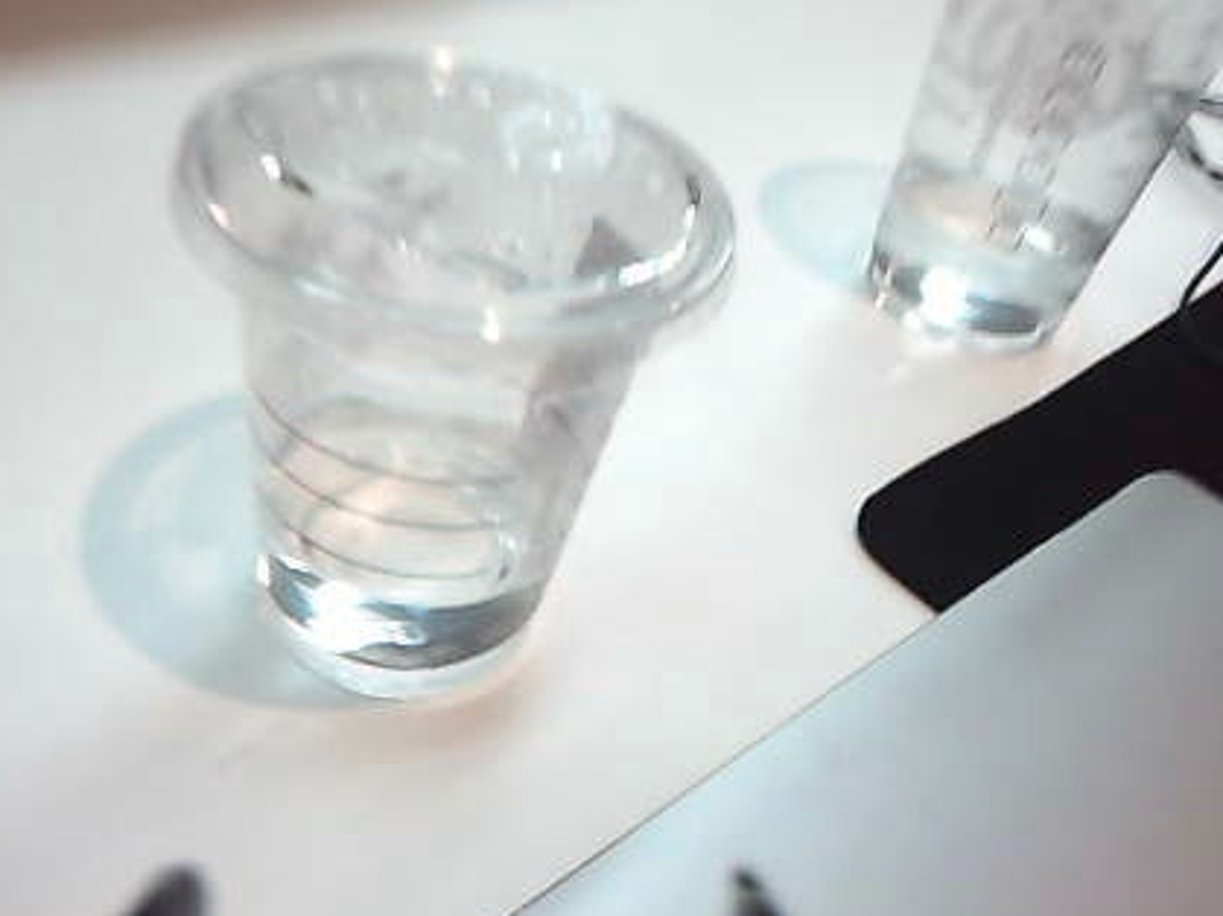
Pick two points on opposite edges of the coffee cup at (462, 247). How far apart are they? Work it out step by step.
Actual size ≈ 10.9 cm
Edges: (418, 55), (542, 593)
Size in the image = √((542 − 418)² + (593 − 55)²) = 552 px
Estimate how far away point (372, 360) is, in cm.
20.8
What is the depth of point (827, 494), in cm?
35.2
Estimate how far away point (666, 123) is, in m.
0.512
